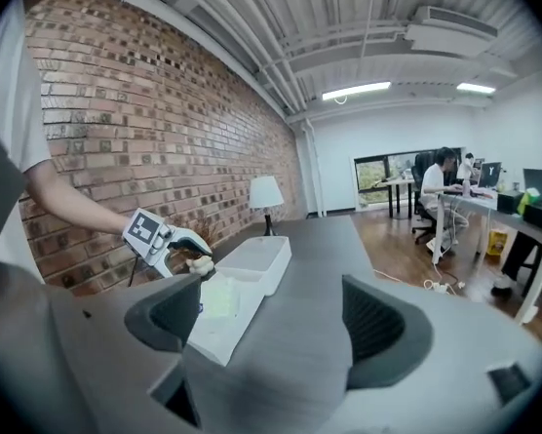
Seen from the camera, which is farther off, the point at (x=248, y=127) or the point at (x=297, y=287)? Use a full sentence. Ranking the point at (x=248, y=127) and the point at (x=297, y=287) by depth, the farther comes out as the point at (x=248, y=127).
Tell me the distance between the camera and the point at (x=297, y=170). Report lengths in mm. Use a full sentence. In this image, the depth of the point at (x=297, y=170) is roughly 3442 millimetres.
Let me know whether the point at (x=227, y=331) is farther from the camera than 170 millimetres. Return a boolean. True
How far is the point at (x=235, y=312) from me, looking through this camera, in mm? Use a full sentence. The range from the camera to the point at (x=235, y=312) is 301 millimetres.
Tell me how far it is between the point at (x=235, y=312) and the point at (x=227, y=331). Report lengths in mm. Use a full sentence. The Euclidean distance from the point at (x=235, y=312) to the point at (x=227, y=331) measures 56 millimetres.
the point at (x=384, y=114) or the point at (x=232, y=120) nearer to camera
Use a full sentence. Out of the point at (x=384, y=114) and the point at (x=232, y=120), closest to the camera is the point at (x=232, y=120).
